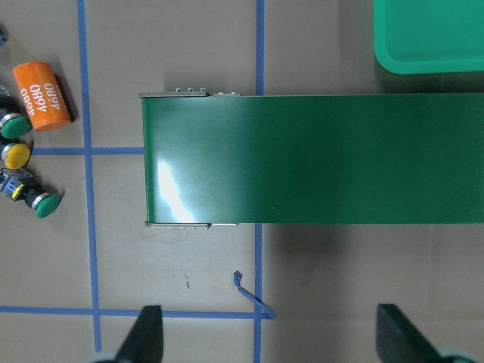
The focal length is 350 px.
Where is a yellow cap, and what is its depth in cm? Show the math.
Location: (17, 155)
Endpoints: (17, 144), (17, 169)
Apparent size = 169 − 144 = 25 px
Real size ≈ 3.5 cm
Depth = focal length × real size / apparent size = 350 × 3.5 / 25 = 49.0 cm
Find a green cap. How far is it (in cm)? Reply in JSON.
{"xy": [16, 126], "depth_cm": 45.8}
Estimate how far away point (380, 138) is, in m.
0.401
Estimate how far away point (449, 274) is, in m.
0.489
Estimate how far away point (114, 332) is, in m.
0.520
